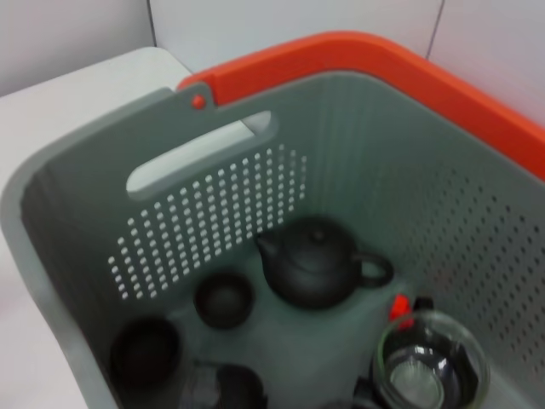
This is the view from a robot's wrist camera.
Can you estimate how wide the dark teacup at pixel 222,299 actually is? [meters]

The dark teacup at pixel 222,299: about 0.044 m.

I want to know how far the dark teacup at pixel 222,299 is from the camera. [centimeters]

40.5 cm from the camera.

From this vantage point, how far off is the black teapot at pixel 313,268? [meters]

Its depth is about 0.381 m.

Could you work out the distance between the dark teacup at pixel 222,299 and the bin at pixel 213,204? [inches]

roughly 3.3 in

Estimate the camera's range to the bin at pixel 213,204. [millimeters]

I'd say 367 mm.

